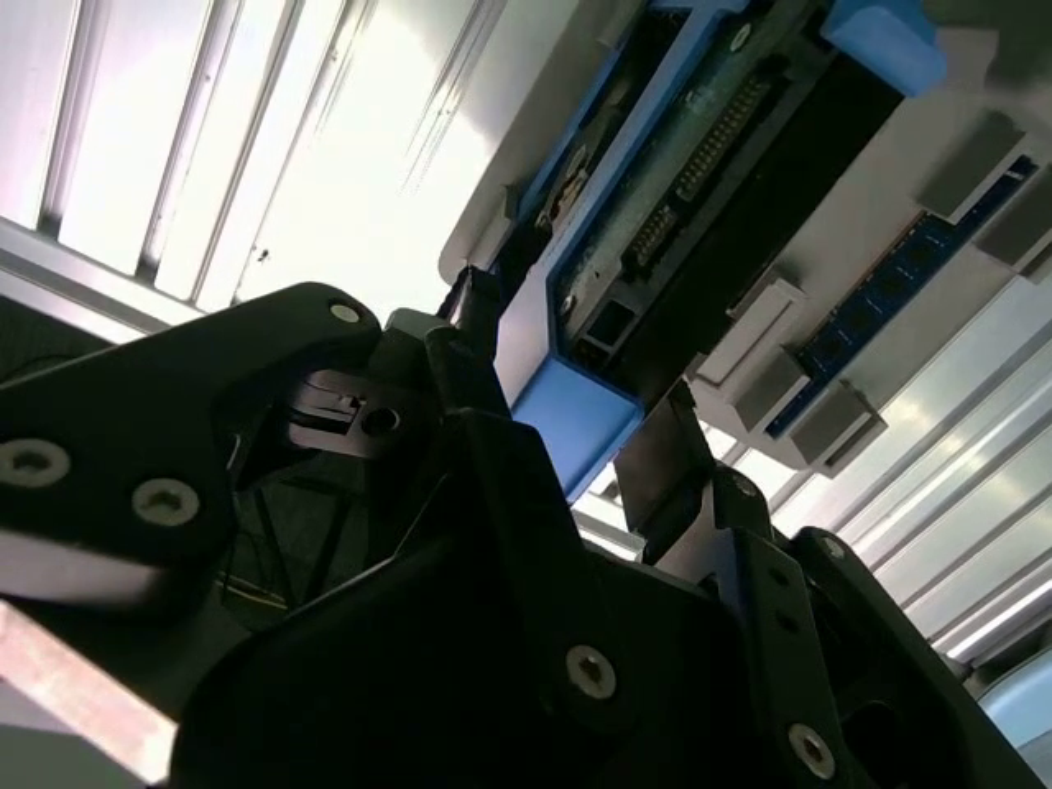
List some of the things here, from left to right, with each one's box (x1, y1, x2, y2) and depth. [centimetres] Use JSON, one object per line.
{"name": "blue plastic holder", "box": [495, 0, 748, 501], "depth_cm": 12.3}
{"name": "blue plastic holder", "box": [822, 0, 947, 97], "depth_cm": 8.6}

